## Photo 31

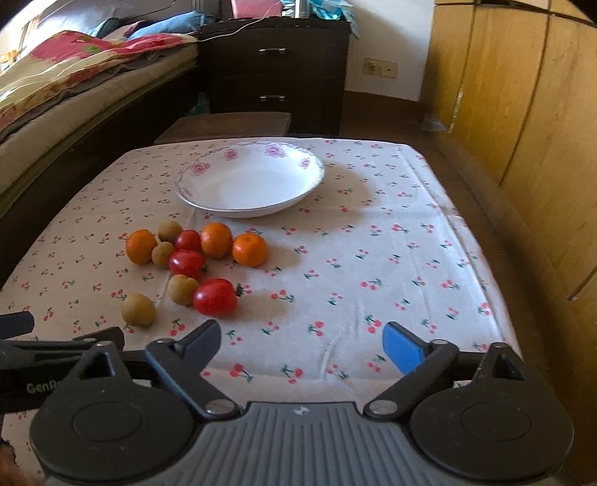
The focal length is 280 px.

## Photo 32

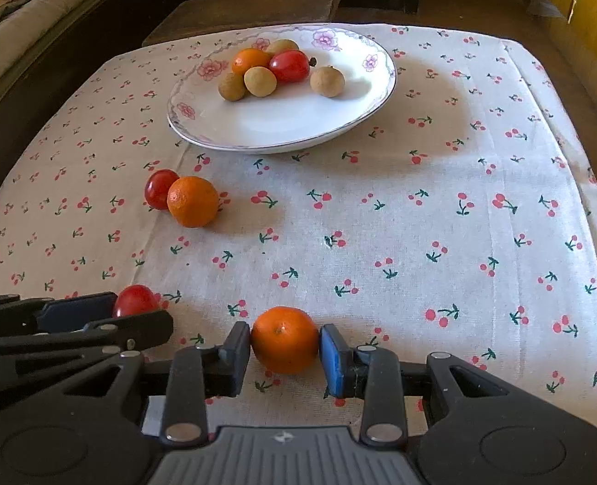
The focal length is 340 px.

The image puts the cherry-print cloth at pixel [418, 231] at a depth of 19.6 centimetres.
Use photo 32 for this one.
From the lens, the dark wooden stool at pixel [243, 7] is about 40.8 centimetres away.
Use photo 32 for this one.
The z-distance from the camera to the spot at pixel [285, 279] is 19.3 centimetres.
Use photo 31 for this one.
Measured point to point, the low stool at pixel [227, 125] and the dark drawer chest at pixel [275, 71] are 54.7 centimetres apart.
